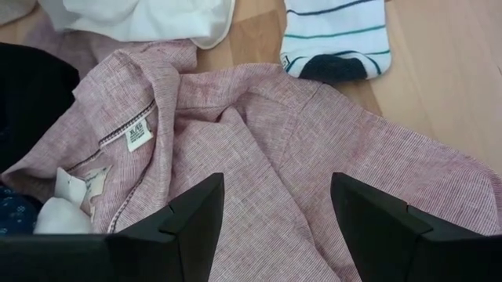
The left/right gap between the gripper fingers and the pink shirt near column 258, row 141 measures 0.7 centimeters left.
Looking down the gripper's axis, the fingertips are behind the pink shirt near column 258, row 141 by 8.4 centimeters.
